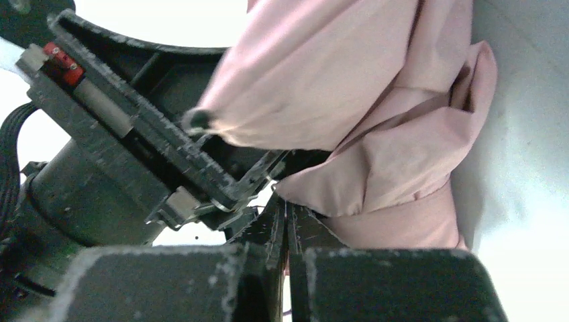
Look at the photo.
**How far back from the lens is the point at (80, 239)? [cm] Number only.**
11.0

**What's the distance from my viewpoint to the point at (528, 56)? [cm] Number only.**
8.3

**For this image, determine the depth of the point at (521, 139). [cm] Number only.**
9.1

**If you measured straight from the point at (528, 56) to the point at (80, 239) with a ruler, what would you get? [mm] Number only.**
163

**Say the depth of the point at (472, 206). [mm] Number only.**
118

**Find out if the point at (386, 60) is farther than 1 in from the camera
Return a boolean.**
true

